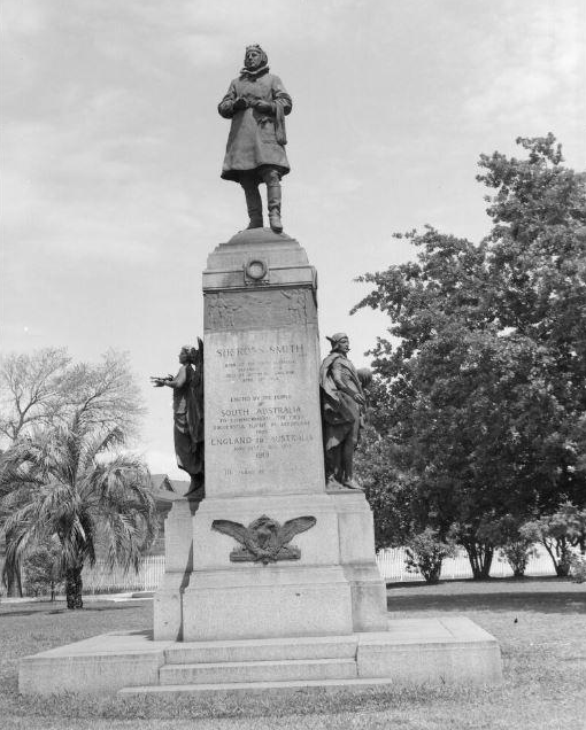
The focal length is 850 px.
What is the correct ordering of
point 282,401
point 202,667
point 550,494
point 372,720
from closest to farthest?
point 372,720 < point 202,667 < point 282,401 < point 550,494

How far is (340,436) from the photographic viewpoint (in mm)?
10486

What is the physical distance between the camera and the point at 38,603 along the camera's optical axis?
3365cm

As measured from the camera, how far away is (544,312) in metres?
19.9

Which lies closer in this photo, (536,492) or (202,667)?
(202,667)

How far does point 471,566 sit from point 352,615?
103 feet

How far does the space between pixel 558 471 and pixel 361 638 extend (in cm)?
1238

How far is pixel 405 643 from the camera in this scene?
8.06 meters

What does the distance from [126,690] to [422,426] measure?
15631 millimetres

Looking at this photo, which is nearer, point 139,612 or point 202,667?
point 202,667

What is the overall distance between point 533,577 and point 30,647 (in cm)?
2771

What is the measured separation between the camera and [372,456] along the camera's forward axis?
89.5ft

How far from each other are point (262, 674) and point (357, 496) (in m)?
2.90

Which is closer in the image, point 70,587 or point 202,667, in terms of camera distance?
point 202,667

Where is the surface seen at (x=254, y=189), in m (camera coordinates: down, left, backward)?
(-2.43, 0.53, -11.76)

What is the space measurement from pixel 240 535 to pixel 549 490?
1350 cm

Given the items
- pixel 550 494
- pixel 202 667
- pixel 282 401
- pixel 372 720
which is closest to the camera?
pixel 372 720

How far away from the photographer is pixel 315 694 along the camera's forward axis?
294 inches

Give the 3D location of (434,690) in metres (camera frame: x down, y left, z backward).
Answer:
(2.89, -1.26, -7.53)

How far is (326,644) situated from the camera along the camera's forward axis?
27.4 feet

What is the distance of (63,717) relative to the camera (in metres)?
7.30

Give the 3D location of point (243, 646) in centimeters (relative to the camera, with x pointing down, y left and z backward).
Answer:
(280, 50, -843)

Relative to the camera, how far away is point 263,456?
10.2m
